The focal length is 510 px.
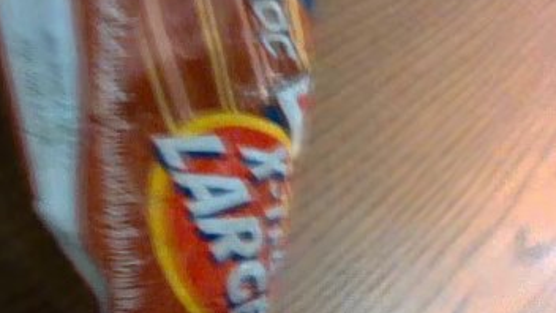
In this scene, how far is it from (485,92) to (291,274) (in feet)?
0.394

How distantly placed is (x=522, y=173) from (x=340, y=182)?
0.136 meters

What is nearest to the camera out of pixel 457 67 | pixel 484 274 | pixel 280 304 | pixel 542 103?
pixel 280 304

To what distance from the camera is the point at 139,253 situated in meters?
0.080

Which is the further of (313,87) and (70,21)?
(313,87)

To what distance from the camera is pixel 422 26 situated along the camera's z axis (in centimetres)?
17.7

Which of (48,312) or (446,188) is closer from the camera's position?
(48,312)

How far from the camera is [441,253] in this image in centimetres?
20.5

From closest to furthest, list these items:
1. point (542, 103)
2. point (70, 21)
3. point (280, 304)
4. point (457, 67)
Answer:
point (70, 21), point (280, 304), point (457, 67), point (542, 103)

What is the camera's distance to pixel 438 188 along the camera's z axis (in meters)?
0.196

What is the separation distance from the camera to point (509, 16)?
8.81 inches

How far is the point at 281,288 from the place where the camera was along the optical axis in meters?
0.138

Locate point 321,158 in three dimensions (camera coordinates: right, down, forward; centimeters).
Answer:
(1.1, 0.1, 14.5)

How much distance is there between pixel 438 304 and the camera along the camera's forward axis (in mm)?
207

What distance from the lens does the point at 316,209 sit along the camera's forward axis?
5.72 inches

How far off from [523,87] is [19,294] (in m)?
0.224

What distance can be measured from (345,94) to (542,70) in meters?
0.146

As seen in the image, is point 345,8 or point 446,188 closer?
point 345,8

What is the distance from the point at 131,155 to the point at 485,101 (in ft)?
0.571

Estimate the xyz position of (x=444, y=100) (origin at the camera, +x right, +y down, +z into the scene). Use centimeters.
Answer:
(5.6, -1.9, 19.3)

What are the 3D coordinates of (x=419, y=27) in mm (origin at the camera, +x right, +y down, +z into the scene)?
(43, -40, 175)

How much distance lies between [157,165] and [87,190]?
0.012 m

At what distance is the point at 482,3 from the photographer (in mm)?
206
